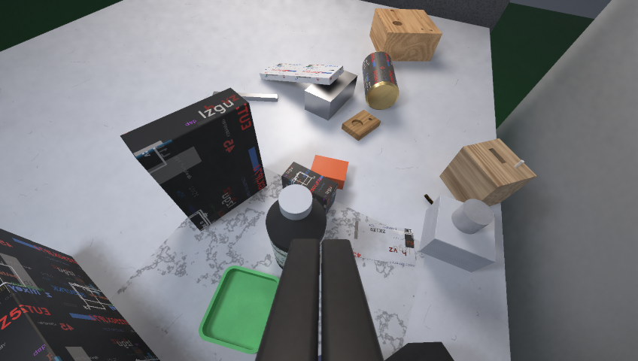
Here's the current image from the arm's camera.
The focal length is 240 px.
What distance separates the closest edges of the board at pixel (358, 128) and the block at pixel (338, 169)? 77 mm
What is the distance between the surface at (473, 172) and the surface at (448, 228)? 103 mm
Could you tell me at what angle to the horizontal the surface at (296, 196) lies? 0°
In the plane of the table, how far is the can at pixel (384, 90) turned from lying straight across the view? 87°
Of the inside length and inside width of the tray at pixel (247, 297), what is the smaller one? 65 mm
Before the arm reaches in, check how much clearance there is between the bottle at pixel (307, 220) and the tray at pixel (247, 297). 14 mm
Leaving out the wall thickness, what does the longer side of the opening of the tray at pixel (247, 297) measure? 72 mm
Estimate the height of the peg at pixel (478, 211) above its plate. 28 mm
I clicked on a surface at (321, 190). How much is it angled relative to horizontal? 0°
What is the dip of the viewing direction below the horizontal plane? 55°
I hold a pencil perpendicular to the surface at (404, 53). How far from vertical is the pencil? 90°
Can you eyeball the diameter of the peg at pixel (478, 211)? 35 mm
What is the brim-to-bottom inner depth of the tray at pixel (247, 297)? 13 mm
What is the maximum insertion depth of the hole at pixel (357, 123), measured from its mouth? 5 mm
